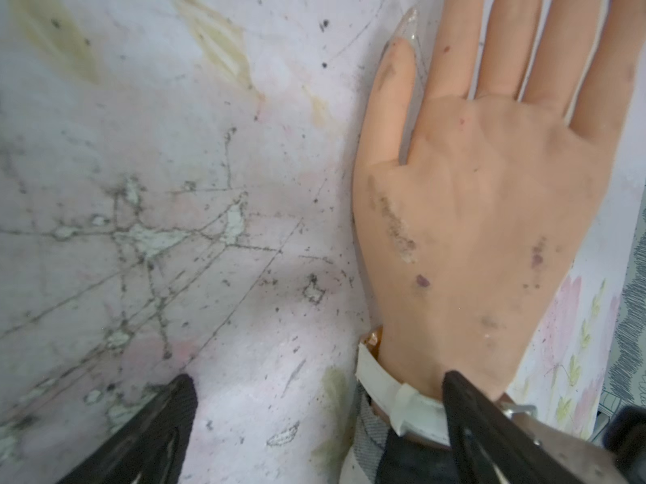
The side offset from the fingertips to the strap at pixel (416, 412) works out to 0.04 m to the right.
